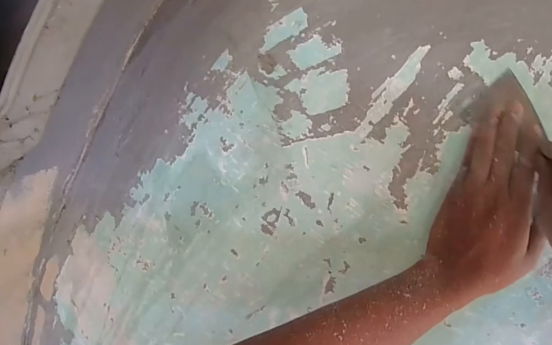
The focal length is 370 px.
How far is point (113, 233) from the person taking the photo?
0.511 m

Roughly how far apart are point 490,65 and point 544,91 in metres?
0.062

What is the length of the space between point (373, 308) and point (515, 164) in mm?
172

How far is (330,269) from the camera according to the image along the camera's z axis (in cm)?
38.3

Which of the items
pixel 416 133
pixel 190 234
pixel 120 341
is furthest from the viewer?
pixel 120 341

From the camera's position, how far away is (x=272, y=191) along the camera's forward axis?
409mm

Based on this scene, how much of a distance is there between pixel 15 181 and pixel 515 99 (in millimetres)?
604

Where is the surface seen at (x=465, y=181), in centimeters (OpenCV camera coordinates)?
(16.8, 0.6, 30.1)

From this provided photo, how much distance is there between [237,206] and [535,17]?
39.3 cm

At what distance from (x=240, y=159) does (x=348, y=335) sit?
0.234 m

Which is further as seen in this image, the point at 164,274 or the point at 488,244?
the point at 164,274

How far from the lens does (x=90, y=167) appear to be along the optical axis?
523 millimetres

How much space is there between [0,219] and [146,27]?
13.62 inches

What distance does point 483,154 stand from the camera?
0.291 m

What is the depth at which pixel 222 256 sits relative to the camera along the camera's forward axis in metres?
0.436

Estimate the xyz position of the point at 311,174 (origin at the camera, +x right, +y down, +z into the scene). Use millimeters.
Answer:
(37, 2, 390)

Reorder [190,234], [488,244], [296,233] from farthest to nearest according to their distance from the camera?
[190,234] → [296,233] → [488,244]

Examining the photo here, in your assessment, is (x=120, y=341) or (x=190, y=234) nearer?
(x=190, y=234)

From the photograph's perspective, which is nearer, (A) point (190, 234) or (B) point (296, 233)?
(B) point (296, 233)

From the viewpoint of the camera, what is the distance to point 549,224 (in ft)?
0.711

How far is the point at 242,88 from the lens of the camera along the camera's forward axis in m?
0.420

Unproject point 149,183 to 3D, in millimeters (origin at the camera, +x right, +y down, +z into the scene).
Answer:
(-169, 13, 479)

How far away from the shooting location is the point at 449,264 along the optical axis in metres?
0.290
